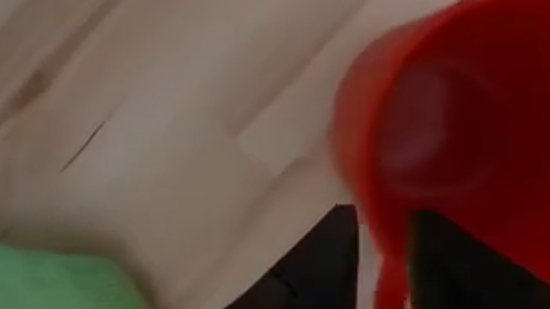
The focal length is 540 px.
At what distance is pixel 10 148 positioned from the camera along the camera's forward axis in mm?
213

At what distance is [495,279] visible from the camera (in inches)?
2.75

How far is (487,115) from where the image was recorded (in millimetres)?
200

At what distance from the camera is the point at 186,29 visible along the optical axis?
207 millimetres

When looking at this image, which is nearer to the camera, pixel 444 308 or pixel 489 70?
pixel 444 308

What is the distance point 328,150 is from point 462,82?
0.193 ft

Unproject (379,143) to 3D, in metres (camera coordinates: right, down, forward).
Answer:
(0.041, -0.004, 0.206)

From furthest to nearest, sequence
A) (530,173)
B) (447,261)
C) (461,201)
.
(461,201) → (530,173) → (447,261)

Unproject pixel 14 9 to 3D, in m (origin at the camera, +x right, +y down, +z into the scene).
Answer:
(-0.093, -0.053, 0.205)

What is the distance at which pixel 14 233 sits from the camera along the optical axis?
217mm

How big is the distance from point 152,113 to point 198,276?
0.07m

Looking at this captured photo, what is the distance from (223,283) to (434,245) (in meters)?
0.15

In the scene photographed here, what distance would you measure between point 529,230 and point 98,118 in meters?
0.16

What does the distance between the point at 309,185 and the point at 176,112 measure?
59mm

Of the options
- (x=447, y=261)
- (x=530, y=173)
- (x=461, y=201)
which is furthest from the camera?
(x=461, y=201)

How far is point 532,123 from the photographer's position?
0.18 meters

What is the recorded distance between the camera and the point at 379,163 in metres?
0.21

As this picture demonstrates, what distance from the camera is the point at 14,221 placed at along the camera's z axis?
21.7cm

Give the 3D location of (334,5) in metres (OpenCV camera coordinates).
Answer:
(0.024, -0.058, 0.207)

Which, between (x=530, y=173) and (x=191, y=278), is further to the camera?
(x=191, y=278)

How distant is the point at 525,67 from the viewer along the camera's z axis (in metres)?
0.17

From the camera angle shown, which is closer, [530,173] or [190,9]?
[530,173]

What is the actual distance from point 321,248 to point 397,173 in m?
0.13
